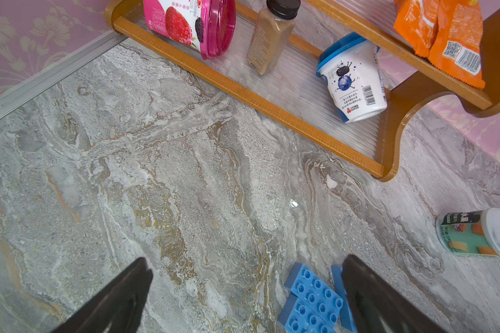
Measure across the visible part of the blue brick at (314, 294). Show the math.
True size ≈ 3.2 cm
Edges: (306, 304), (325, 283)
Apparent size = √((325 - 306)² + (304 - 283)²) = 28 px
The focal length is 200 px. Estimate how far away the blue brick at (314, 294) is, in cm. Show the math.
Distance from the camera = focal length × true size / apparent size = 200 × 3.2 / 28 = 22.9 cm
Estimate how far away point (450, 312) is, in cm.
29.5
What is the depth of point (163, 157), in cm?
25.7
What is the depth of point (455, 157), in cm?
42.1
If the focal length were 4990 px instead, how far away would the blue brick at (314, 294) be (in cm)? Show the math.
Distance from the camera = focal length × true size / apparent size = 4990 × 3.2 / 28 = 570.3 cm
